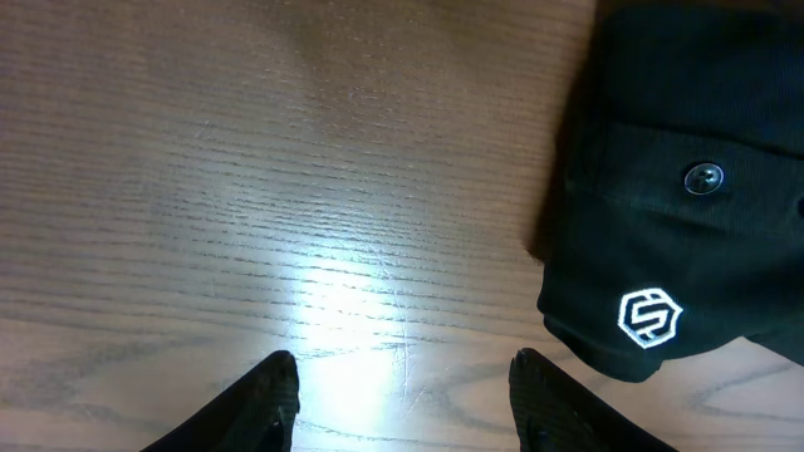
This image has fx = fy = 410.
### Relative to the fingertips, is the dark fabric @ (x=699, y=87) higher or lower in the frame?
higher

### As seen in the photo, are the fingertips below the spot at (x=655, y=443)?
no

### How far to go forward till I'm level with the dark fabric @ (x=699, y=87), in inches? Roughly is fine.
3

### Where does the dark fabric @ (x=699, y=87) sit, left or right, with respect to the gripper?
right

